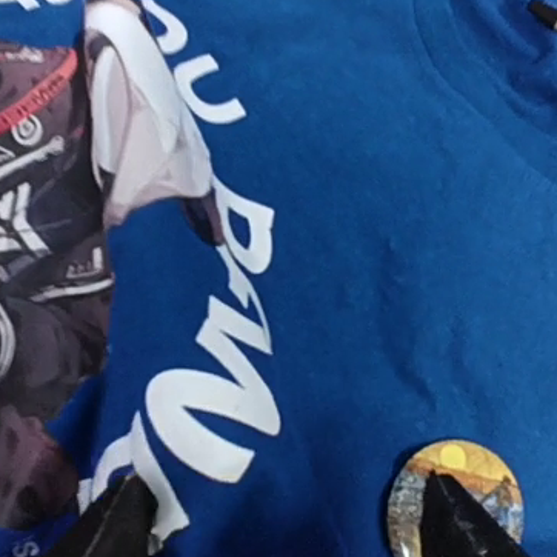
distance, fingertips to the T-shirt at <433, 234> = 0.09 m
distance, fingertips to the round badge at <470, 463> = 0.06 m
